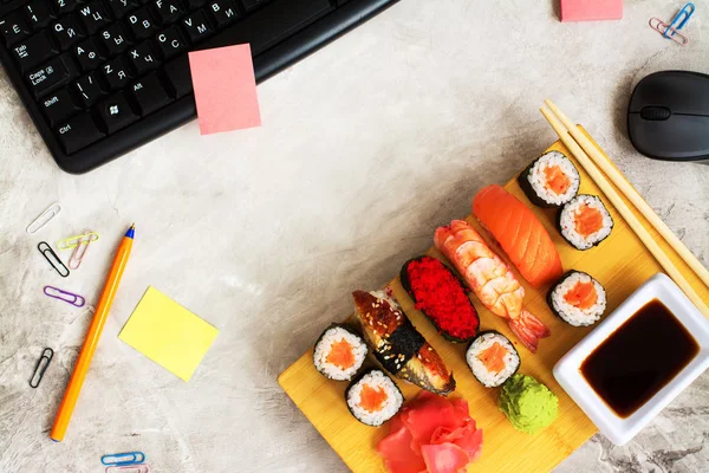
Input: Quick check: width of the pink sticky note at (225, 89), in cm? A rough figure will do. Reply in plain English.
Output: In reality, the pink sticky note at (225, 89) is 4 centimetres wide.
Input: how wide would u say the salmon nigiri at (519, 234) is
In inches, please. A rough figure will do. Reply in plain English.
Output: The span of the salmon nigiri at (519, 234) from edge to edge is 1 inch.
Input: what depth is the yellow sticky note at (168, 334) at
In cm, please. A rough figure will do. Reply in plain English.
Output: The distance between the lens and the yellow sticky note at (168, 334) is 60 centimetres.
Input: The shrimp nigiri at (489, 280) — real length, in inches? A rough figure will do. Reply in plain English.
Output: From one end to the other, the shrimp nigiri at (489, 280) is roughly 3 inches.
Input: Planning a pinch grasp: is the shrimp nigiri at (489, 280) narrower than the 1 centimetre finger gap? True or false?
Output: False.
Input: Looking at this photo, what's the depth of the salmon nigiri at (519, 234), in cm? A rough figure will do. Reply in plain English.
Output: Measured from the camera, the salmon nigiri at (519, 234) is 56 centimetres away.
